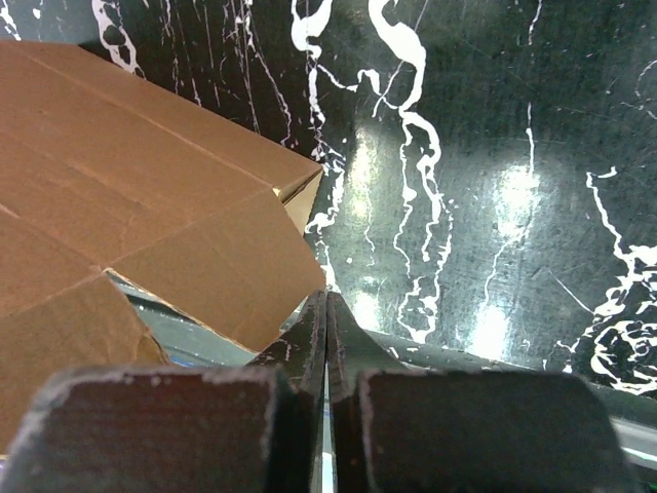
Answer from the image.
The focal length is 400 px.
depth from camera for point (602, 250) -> The z-distance from the camera to point (602, 250) is 0.183 m.
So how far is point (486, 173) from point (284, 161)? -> The Euclidean distance from point (486, 173) to point (284, 161) measures 0.099 m.
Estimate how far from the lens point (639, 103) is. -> The range from the camera to point (639, 103) is 0.150 m.
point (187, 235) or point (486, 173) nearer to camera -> Between point (187, 235) and point (486, 173), the one more in the foreground is point (187, 235).
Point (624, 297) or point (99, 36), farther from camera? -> Of point (624, 297) and point (99, 36), the one with the larger depth is point (99, 36).
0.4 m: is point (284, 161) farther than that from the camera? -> No.
